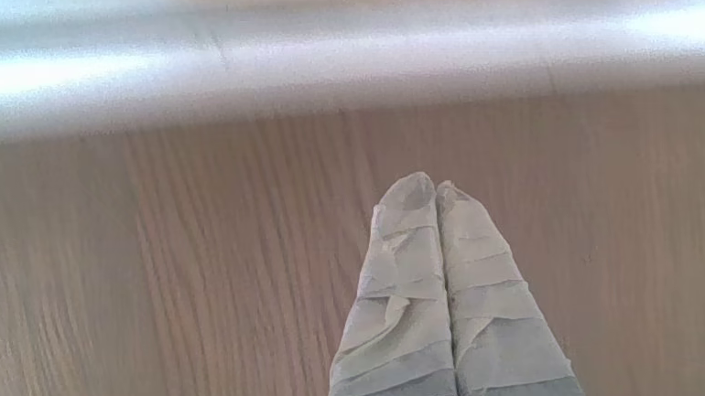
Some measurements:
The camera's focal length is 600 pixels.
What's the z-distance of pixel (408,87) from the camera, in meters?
0.342 m.
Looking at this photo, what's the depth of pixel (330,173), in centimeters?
34.5 cm.
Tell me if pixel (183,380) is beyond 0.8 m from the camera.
Nope.
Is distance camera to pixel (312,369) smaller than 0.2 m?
Nope.
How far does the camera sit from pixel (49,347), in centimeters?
34.0 cm.
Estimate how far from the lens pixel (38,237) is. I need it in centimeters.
33.0 cm.
